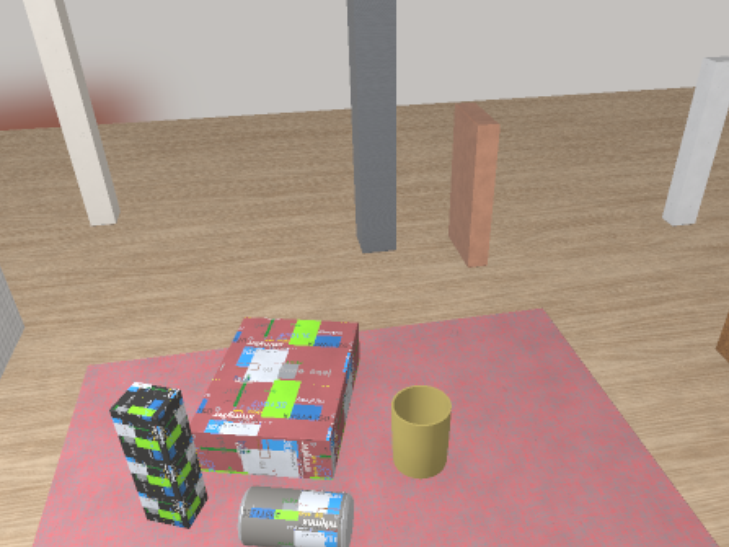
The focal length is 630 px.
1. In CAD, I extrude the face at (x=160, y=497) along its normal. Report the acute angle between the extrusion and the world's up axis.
~90 degrees
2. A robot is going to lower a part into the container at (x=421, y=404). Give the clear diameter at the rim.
~70 mm
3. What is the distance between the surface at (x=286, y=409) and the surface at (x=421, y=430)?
~183 mm
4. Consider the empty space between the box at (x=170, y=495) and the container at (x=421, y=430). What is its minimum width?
~239 mm
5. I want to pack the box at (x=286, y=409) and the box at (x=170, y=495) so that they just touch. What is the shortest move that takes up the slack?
~37 mm
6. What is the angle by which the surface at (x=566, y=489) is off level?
~0 degrees
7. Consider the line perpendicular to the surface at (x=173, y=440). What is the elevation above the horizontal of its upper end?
~0 degrees
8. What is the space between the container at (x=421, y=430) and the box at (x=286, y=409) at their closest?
~72 mm
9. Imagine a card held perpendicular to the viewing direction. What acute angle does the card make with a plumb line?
~30 degrees
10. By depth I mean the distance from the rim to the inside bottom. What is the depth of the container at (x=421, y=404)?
~93 mm
